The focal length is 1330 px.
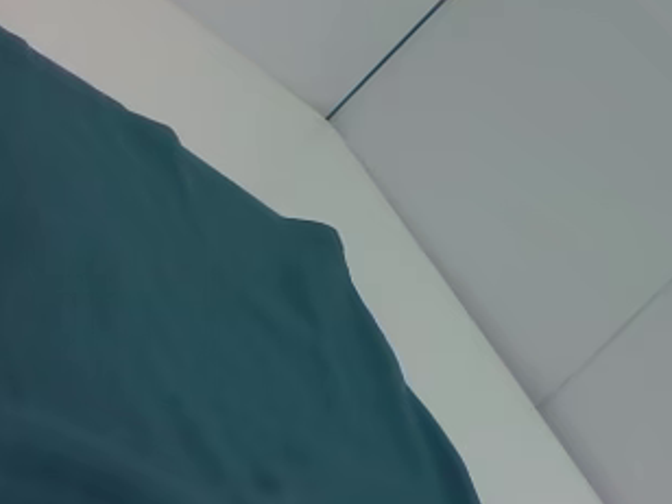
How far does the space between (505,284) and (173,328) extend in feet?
1.818

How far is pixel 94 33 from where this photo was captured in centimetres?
85.1

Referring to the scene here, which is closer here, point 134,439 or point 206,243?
point 134,439

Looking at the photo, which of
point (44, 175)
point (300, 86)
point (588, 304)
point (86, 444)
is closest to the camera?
point (86, 444)

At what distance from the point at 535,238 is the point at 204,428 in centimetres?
60.8

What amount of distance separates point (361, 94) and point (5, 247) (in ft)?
2.493

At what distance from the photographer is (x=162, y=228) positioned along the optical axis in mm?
663

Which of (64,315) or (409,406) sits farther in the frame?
(409,406)

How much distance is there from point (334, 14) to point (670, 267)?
1.254 ft

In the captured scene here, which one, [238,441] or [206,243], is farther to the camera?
[206,243]

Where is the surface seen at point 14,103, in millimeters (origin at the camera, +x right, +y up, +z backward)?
(-149, 70, -638)

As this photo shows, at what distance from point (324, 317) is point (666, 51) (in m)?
0.467

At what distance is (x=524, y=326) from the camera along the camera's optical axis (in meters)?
1.069

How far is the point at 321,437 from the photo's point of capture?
2.008ft

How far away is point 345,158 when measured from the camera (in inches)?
46.61

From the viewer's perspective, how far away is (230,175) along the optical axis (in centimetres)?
84.5

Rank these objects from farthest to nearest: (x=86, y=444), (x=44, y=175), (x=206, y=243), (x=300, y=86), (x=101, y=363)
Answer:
(x=300, y=86) → (x=206, y=243) → (x=44, y=175) → (x=101, y=363) → (x=86, y=444)

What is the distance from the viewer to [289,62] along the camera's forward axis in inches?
46.89

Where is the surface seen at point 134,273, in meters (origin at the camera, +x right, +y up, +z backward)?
(-0.088, -0.009, -0.592)

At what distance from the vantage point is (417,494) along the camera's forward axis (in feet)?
2.122

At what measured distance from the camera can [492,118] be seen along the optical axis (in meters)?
1.151

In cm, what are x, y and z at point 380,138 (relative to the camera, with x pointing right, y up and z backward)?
(4.1, 10.4, -121.8)

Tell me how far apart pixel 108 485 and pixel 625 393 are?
639 mm
